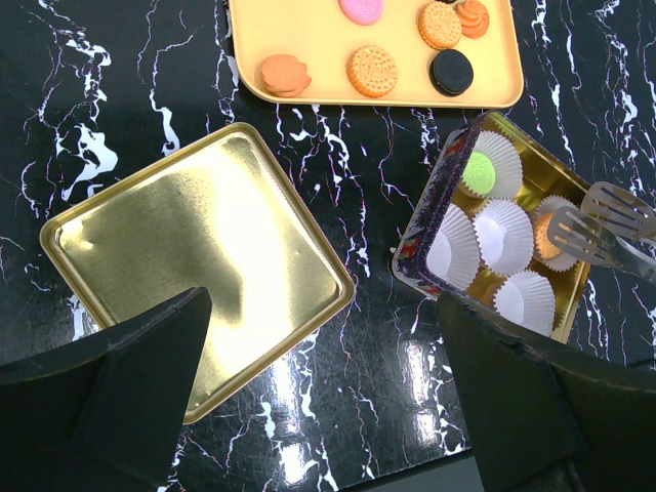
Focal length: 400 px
pixel (100, 448) camera range (centimetres) = 7.8
pixel (192, 221) camera range (centimetres) = 31.1
pixel (210, 65) camera range (centimetres) = 33.1
pixel (408, 343) camera range (centimetres) = 36.7
pixel (186, 309) camera range (centimetres) = 12.4
